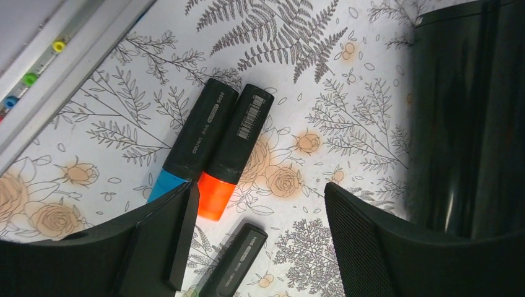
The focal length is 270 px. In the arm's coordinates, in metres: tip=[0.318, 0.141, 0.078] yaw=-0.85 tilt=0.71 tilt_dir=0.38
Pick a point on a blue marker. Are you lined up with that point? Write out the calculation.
Blue marker: at (203, 128)
Going straight down, the gripper lands at: (241, 162)
Gap right in the picture ≈ -0.026 m
Gap up in the picture ≈ 0.026 m
Picture right, in the arm's axes = (cos(yaw), sin(yaw)) = (cos(-0.85), sin(-0.85)) = (0.660, -0.751)
Picture up, in the arm's axes = (-sin(yaw), cos(yaw)) = (0.751, 0.660)
Move = gap right × picture right + gap up × picture up = -0.026 × (0.660, -0.751) + 0.026 × (0.751, 0.660) = (0.002, 0.037) m
Target = tip + move = (0.318, 0.141) + (0.002, 0.037) = (0.320, 0.178) m
Distance to move = √(0.002² + 0.037²) = 0.037 m
Lined up (within 0.02 m)? 0.037 ≥ 0.02, so no
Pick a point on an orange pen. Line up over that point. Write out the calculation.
Orange pen: at (223, 171)
Going straight down, the gripper lands at: (241, 162)
Gap right in the picture ≈ -0.014 m
Gap up in the picture ≈ -0.005 m
Picture right, in the arm's axes = (cos(yaw), sin(yaw)) = (cos(-0.85), sin(-0.85)) = (0.660, -0.751)
Picture up, in the arm's axes = (-sin(yaw), cos(yaw)) = (0.751, 0.660)
Move = gap right × picture right + gap up × picture up = -0.014 × (0.660, -0.751) + (-0.005) × (0.751, 0.660) = (-0.013, 0.007) m
Target = tip + move = (0.318, 0.141) + (-0.013, 0.007) = (0.305, 0.148) m
Distance to move = √((-0.013)² + 0.007²) = 0.015 m
Lined up before moving (within 0.02 m)? 0.015 < 0.02, so yes
